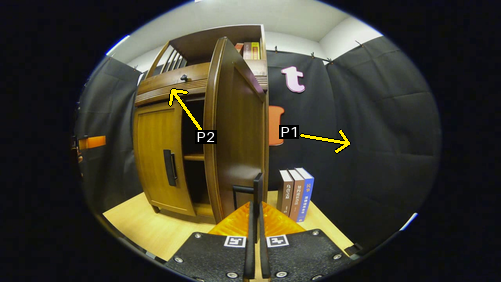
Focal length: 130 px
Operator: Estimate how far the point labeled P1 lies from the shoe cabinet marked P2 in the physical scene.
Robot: About 930 mm.
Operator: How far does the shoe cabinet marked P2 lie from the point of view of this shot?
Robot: About 292 mm.
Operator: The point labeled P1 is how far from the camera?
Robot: About 624 mm.
